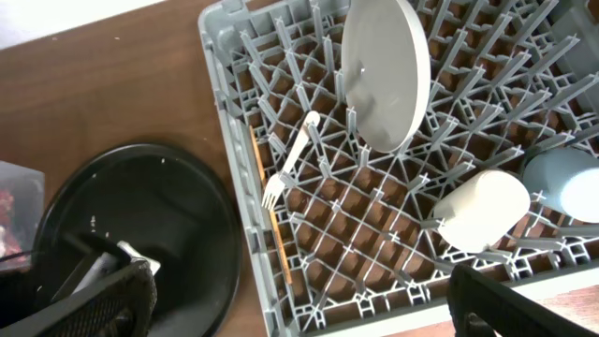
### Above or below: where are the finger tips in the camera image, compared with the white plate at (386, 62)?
below

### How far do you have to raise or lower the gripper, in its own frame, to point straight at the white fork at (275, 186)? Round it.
down: 13 cm

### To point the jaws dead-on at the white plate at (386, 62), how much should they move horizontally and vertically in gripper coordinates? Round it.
right: 10 cm, up: 4 cm

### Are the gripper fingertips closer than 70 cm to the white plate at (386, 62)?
yep

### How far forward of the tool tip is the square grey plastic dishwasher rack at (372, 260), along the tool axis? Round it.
roughly 24 cm

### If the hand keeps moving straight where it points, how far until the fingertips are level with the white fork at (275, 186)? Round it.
roughly 31 cm

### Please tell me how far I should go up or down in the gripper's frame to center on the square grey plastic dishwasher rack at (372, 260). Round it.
down: 21 cm

